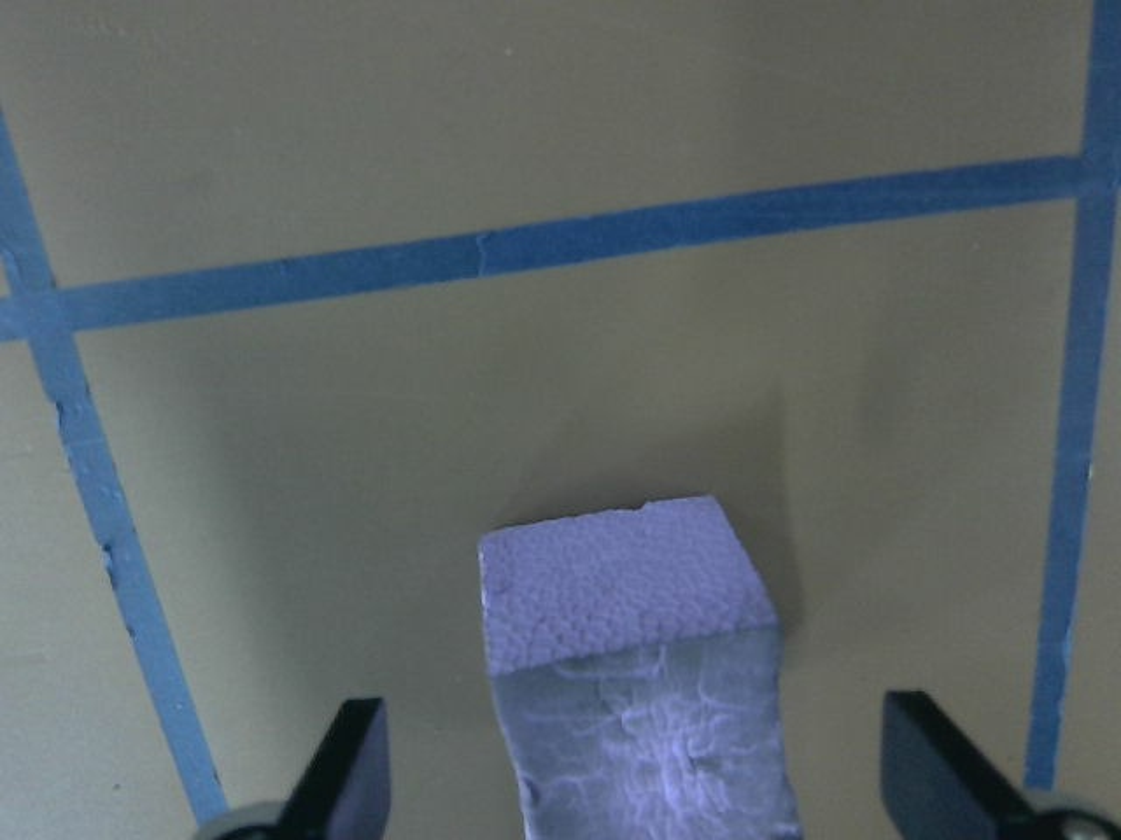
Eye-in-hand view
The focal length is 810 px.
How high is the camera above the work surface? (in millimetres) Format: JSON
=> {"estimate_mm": 184}
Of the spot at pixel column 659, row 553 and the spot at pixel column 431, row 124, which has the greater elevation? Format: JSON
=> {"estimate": "spot at pixel column 659, row 553"}
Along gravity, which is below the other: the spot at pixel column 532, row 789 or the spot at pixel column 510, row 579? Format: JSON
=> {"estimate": "spot at pixel column 510, row 579"}
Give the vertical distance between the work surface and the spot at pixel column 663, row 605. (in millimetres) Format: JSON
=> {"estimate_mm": 44}
